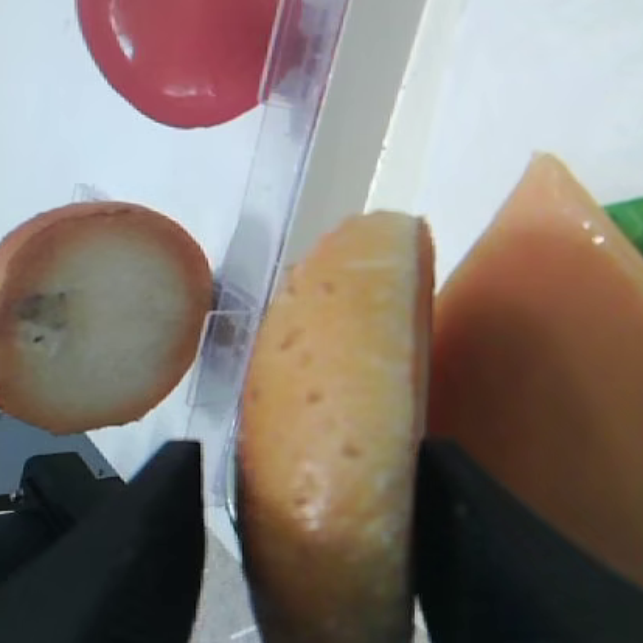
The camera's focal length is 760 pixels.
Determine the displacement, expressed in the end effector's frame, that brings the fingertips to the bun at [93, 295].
78 millimetres to the left, 21 millimetres down, 159 millimetres forward.
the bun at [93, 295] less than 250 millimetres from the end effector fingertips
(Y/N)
Y.
